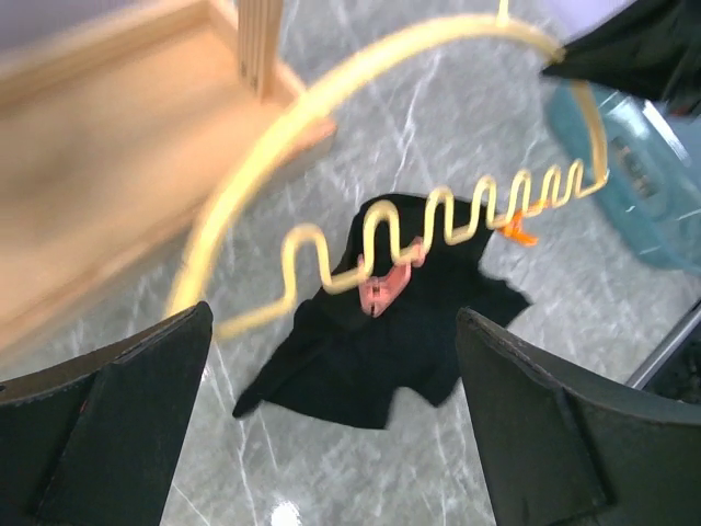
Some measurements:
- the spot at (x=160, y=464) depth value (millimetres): 112
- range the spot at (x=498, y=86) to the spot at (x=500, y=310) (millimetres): 349
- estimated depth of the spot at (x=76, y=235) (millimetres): 420
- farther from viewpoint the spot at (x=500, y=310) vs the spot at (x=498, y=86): spot at (x=498, y=86)
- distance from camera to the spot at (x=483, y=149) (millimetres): 596
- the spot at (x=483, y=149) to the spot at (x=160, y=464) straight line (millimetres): 580
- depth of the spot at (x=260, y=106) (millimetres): 516
